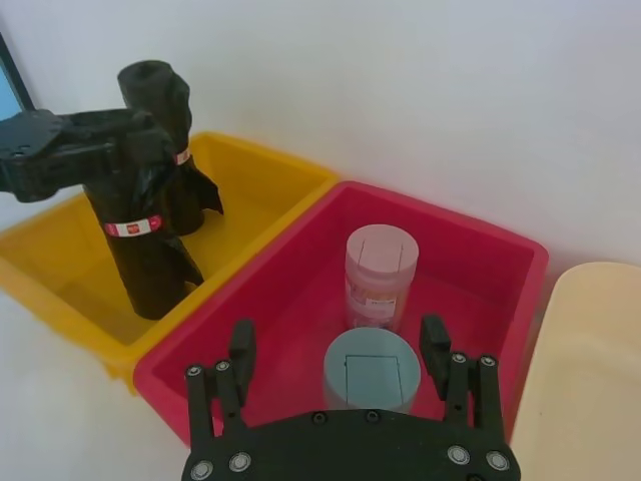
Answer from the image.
**Question:** How far does the camera sit from point 344,380 in cm? No need to be exact. Digits only.
**Answer:** 19

**Question:** For this image, is the camera closer to point 153,102 or not, when compared with point 12,213? (yes/no)
**Answer:** yes

**Question:** Need to know if point 206,103 is further from the camera than point 128,453. (yes/no)
**Answer:** yes

**Question:** Along the viewing direction, how far away is point 404,387 in cm? No need to be exact. Digits only.
**Answer:** 19

